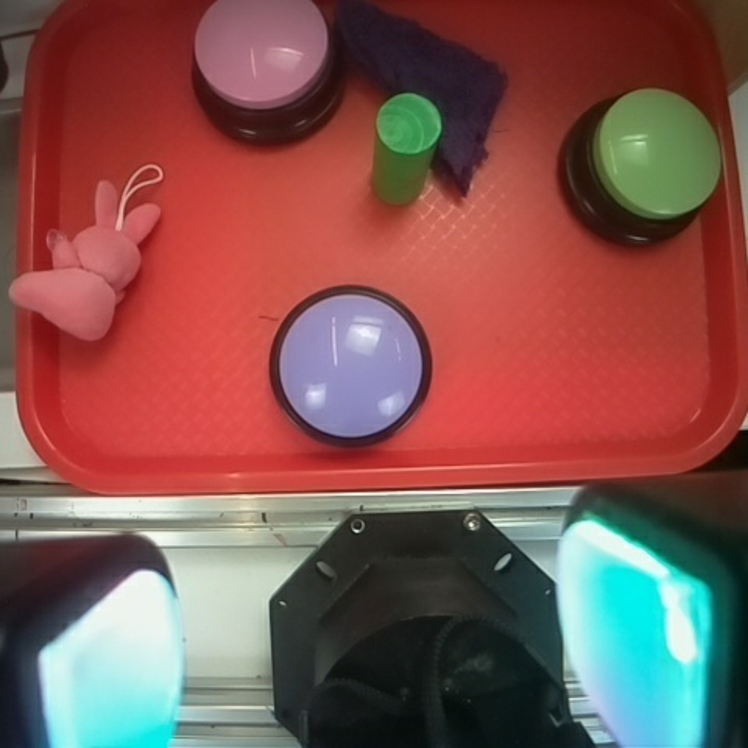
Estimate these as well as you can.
The true width of the small green cylinder seen at column 405, row 148 is 1.2 inches.
The segment joining the dark blue cloth seen at column 430, row 80 and the pink plush bunny seen at column 91, row 276 has a length of 8.3 inches.
The nearer to the camera, of the dark blue cloth seen at column 430, row 80 and the small green cylinder seen at column 405, row 148, is the small green cylinder.
The blue-topped button seen at column 349, row 363 lies at roughly 10.3 inches from the camera.
